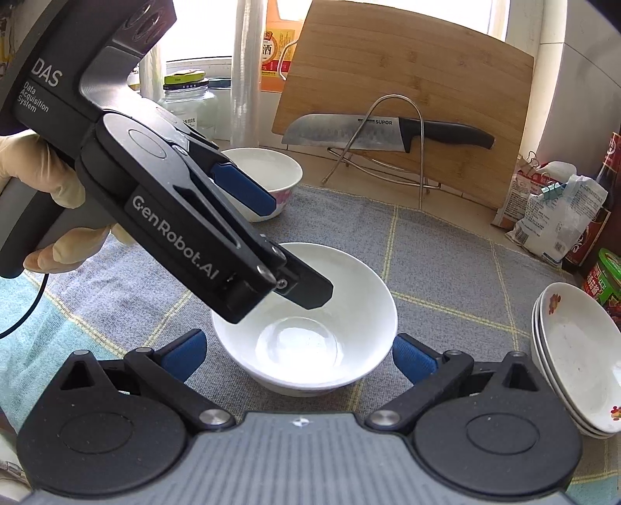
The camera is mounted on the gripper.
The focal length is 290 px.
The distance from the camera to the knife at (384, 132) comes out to 0.34 m.
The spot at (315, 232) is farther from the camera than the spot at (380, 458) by 0.26 m.
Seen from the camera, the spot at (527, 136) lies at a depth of 0.36 m.
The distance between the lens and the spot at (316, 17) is 0.32 m.
